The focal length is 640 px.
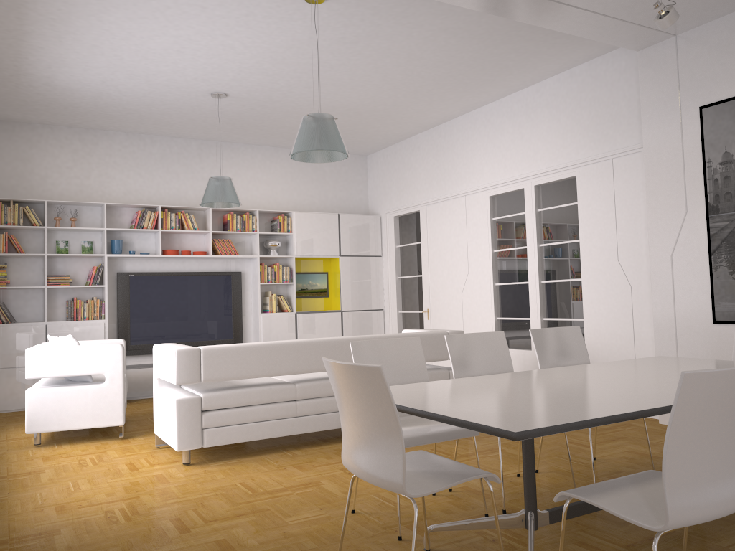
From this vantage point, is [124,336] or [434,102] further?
[124,336]

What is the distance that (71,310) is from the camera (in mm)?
7774

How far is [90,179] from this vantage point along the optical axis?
27.1ft

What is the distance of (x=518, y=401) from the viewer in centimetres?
261

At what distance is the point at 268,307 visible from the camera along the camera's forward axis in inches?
355

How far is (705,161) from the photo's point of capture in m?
5.19

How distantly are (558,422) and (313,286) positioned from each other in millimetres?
7611

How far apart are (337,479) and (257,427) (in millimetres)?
957

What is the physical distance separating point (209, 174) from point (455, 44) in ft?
14.6

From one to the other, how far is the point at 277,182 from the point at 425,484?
7.62 metres

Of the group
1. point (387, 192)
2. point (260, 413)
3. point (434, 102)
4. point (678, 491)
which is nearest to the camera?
point (678, 491)

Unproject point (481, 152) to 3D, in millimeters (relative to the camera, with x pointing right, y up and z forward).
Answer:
(1410, 1360, 7885)

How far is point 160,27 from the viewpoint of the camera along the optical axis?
17.6 feet

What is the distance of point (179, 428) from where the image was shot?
4.54 m

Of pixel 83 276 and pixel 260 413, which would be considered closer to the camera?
pixel 260 413

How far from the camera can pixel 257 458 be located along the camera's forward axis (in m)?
4.77

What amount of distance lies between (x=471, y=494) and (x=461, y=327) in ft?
15.0

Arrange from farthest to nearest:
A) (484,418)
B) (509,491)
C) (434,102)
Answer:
(434,102) > (509,491) > (484,418)

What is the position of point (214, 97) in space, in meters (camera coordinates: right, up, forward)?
(-1.72, 1.85, 7.13)

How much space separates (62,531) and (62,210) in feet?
18.3

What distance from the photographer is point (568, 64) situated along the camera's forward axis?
6529mm

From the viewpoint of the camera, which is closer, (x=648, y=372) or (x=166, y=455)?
(x=648, y=372)

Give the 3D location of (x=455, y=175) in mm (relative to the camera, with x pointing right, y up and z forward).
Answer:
(1152, 1137, 8336)
